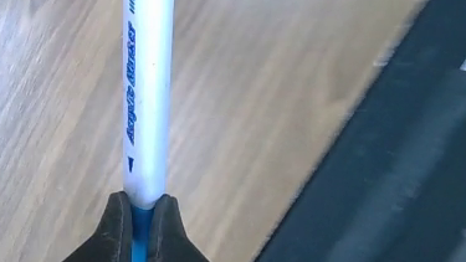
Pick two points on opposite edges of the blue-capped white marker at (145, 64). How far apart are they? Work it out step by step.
Actual span ≈ 1.2 cm
Edges: (123, 64), (170, 64)
Apparent span = 170 - 123 = 47 px
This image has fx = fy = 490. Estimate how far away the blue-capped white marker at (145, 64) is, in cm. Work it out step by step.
Distance from the camera = focal length × actual span / apparent span = 490 × 1.2 / 47 = 12.5 cm
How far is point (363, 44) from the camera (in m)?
0.277
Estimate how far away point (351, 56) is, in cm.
27.8
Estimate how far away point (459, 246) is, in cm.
33.1
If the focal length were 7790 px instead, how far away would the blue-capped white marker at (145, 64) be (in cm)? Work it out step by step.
Distance from the camera = focal length × actual span / apparent span = 7790 × 1.2 / 47 = 198.9 cm
